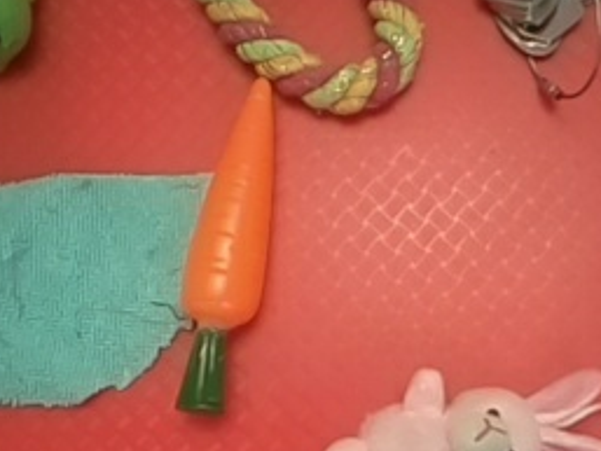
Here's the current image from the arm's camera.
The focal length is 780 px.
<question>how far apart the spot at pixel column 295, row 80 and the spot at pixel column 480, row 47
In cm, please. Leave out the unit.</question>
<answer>7.6</answer>
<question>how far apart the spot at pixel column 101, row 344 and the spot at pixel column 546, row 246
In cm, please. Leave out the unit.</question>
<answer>17.6</answer>
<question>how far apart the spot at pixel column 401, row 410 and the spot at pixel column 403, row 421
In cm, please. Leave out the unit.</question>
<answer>0.6</answer>
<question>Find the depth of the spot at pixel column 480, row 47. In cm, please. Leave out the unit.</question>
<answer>31.5</answer>
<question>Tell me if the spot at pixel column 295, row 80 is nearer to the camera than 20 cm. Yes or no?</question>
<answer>No</answer>
